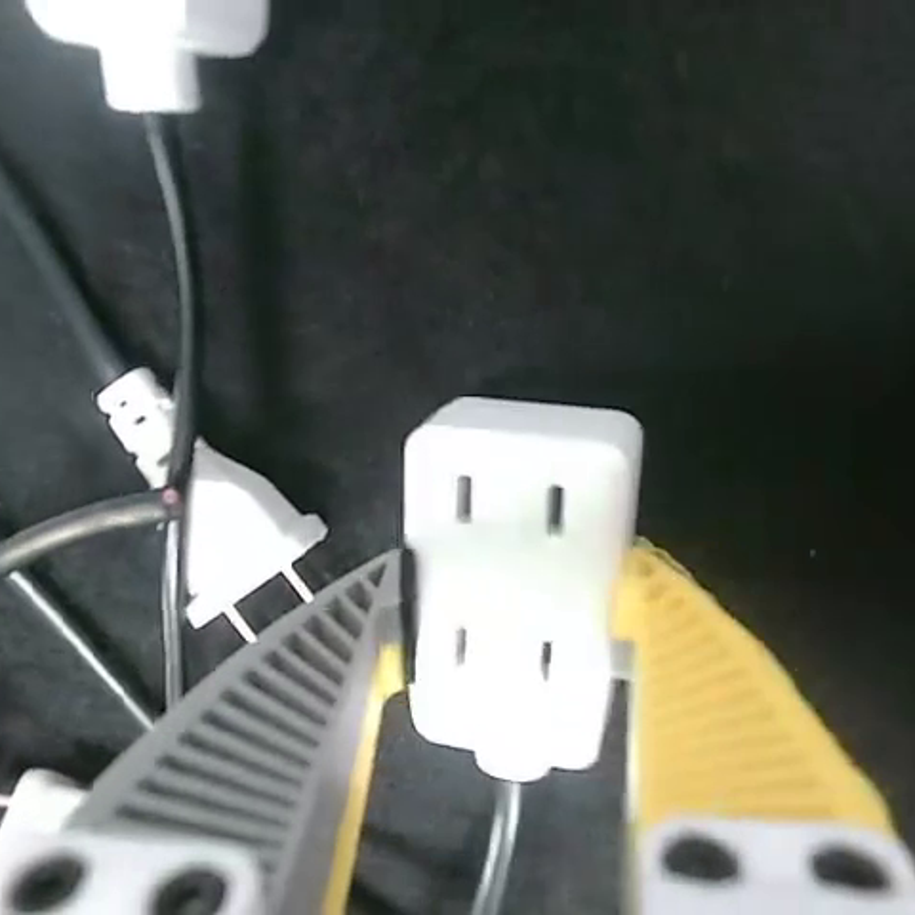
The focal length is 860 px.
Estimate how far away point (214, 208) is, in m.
0.130
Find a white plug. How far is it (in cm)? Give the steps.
Location: (521, 490)
Endpoints: (495, 777), (527, 403)
Size in pixels = √((527 − 495)² + (777 − 403)²) = 375 px
Physical size ≈ 5.5 cm
Depth = focal length × physical size / size in pixels = 860 × 5.5 / 375 = 12.6 cm
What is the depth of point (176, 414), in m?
0.130
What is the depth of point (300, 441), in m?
0.137
